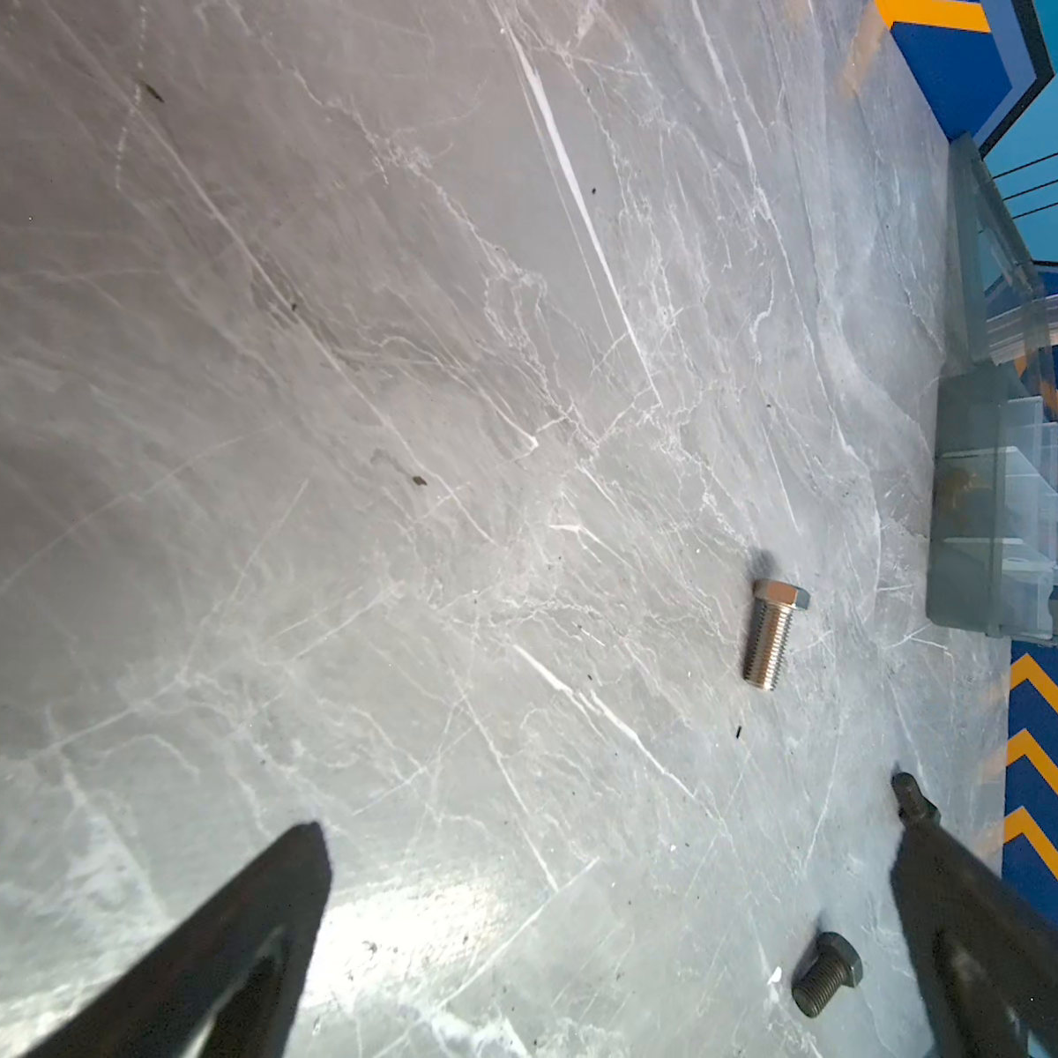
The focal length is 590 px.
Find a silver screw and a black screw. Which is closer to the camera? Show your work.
Silver screw: at (779, 597), depth ≈ 29.1 cm
Black screw: at (838, 967), depth ≈ 33.4 cm
Compare the depths: 29.1 < 33.4
Closer: silver screw
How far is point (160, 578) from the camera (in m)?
0.137
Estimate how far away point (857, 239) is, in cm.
39.1
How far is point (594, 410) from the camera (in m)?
0.229
